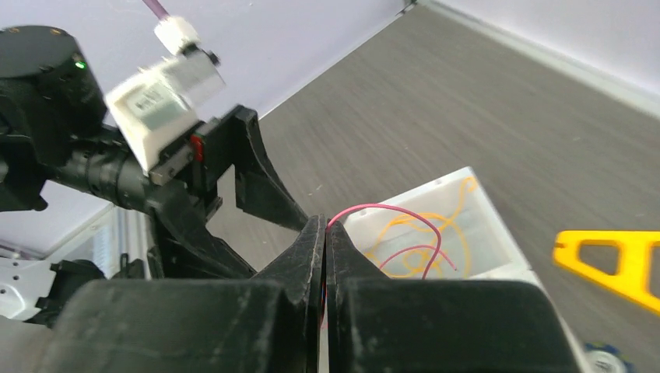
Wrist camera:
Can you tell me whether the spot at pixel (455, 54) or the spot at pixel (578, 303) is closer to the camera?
The spot at pixel (578, 303)

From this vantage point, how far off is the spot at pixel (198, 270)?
231 millimetres

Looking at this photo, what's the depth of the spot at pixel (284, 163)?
592 millimetres

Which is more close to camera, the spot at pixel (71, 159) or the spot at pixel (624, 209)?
The spot at pixel (71, 159)

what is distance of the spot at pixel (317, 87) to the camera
665 millimetres

